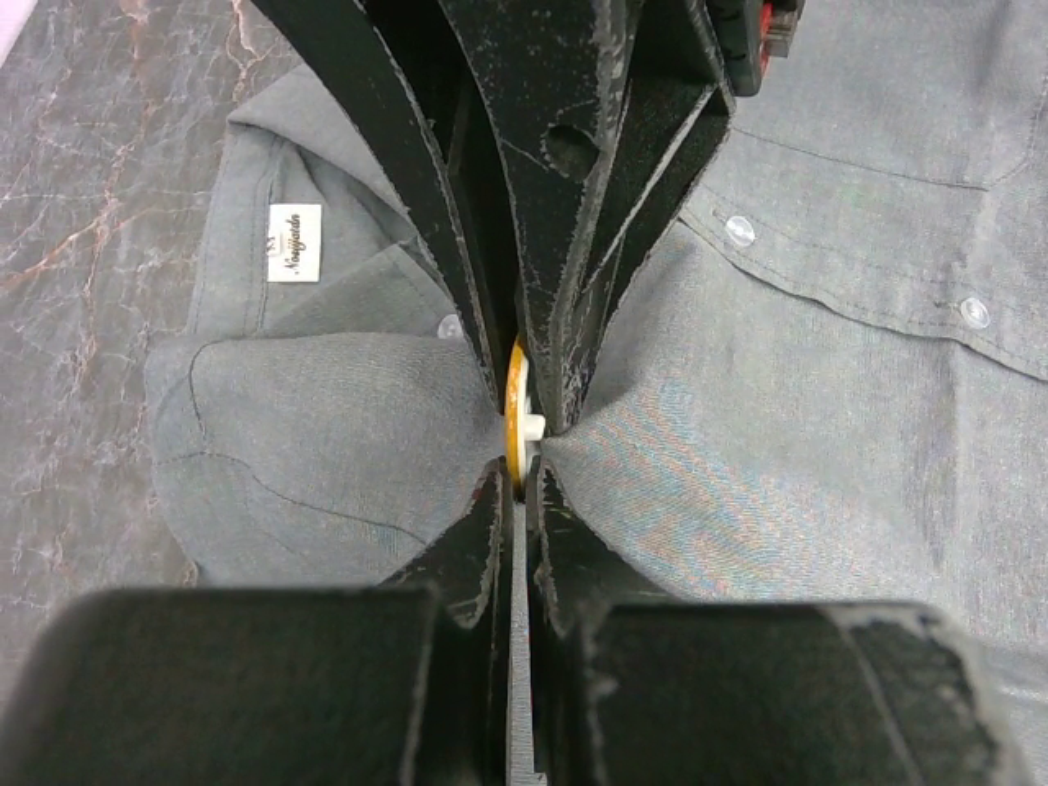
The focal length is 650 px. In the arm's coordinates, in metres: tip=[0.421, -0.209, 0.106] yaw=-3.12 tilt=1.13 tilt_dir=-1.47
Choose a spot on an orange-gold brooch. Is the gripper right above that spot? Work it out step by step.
Orange-gold brooch: pixel (519, 402)
Where the gripper would land: (526, 475)
Error right in the image ~ 0.001 m
Error up in the image ~ 0.014 m
Image right, in the arm's axes = (cos(yaw), sin(yaw)) = (cos(-3.12), sin(-3.12)) = (-1.000, -0.022)
Image up, in the arm's axes = (-sin(yaw), cos(yaw)) = (0.022, -1.000)
Move = error right * image right + error up * image up = 0.001 * (-1.000, -0.022) + 0.014 * (0.022, -1.000) = (-0.001, -0.014) m
New position = tip + move = (0.421, -0.209) + (-0.001, -0.014) = (0.420, -0.223) m
Length of the move = sqrt((-0.001)**2 + (-0.014)**2) = 0.014 m
Lined up (within 0.02 m)? 0.014 < 0.02, so yes
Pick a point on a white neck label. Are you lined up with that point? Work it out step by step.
White neck label: pixel (292, 244)
Where the gripper would land: (526, 475)
Error right in the image ~ -0.116 m
Error up in the image ~ 0.110 m
Image right, in the arm's axes = (cos(yaw), sin(yaw)) = (cos(-3.12), sin(-3.12)) = (-1.000, -0.022)
Image up, in the arm's axes = (-sin(yaw), cos(yaw)) = (0.022, -1.000)
Move = error right * image right + error up * image up = -0.116 * (-1.000, -0.022) + 0.110 * (0.022, -1.000) = (0.118, -0.107) m
New position = tip + move = (0.421, -0.209) + (0.118, -0.107) = (0.539, -0.316) m
Length of the move = sqrt(0.118**2 + (-0.107)**2) = 0.159 m
Lined up (within 0.02 m)? 0.159 >= 0.02, so no
